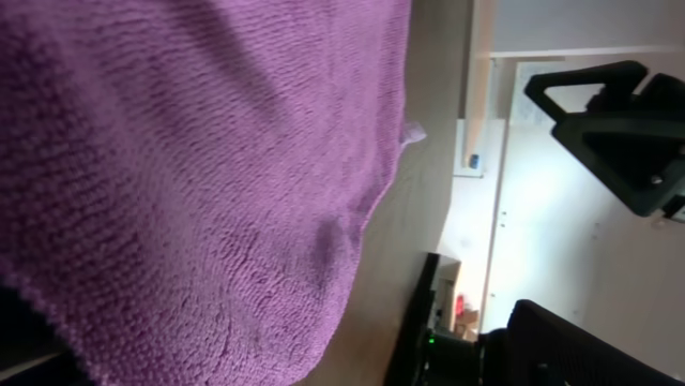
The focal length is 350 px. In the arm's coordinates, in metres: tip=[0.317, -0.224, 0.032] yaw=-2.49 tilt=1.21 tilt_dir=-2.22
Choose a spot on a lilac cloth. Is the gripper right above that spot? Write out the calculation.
Lilac cloth: at (200, 113)
Where the gripper would land: (254, 298)
Gap right in the picture: about -0.005 m
Gap up in the picture: about 0.054 m
Picture right, in the arm's axes = (cos(yaw), sin(yaw)) = (cos(-2.49), sin(-2.49)) = (-0.795, -0.606)
Picture up, in the arm's axes = (-sin(yaw), cos(yaw)) = (0.606, -0.795)
Move = gap right * picture right + gap up * picture up = -0.005 * (-0.795, -0.606) + 0.054 * (0.606, -0.795) = (0.037, -0.040) m
Target = tip + move = (0.317, -0.224) + (0.037, -0.040) = (0.354, -0.264) m
Length of the move = sqrt(0.037^2 + (-0.040)^2) = 0.054 m
Lined up (within 0.02 m)? 0.054 >= 0.02, so no
